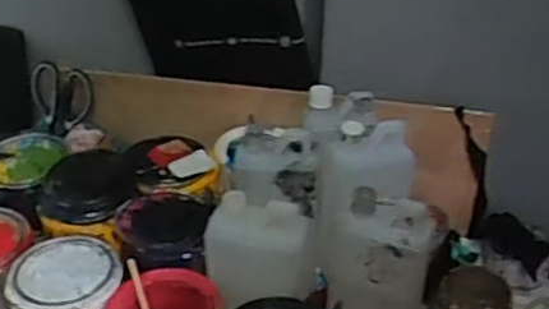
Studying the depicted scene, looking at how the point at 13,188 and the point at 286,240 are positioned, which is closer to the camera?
the point at 286,240

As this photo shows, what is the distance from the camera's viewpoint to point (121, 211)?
0.797 meters

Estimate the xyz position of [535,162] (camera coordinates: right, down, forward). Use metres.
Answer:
(0.368, 0.012, 1.017)

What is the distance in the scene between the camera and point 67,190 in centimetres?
81.2

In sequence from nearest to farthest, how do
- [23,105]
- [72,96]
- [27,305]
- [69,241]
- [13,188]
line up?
[27,305]
[69,241]
[13,188]
[72,96]
[23,105]

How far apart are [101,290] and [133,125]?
1.179ft

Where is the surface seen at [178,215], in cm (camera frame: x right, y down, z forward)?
(-10.6, 6.7, 80.1)

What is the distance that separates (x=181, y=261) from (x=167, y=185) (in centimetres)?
11.5

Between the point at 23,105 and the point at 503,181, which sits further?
the point at 23,105

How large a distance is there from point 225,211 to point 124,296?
0.131 m

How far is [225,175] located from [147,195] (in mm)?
113

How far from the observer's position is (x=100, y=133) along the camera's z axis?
3.290 feet

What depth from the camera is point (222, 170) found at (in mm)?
883

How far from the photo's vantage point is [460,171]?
93.3 cm

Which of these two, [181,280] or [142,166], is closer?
[181,280]

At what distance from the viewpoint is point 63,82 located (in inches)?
37.47

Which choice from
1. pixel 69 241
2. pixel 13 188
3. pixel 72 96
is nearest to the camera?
pixel 69 241

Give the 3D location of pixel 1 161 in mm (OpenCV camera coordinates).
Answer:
(-326, 9, 875)

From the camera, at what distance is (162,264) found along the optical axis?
0.750 m

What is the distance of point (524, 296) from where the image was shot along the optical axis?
0.890 metres

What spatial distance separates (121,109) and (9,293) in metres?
0.364

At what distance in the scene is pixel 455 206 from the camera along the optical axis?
3.164 feet

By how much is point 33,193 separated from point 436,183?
49.7 cm
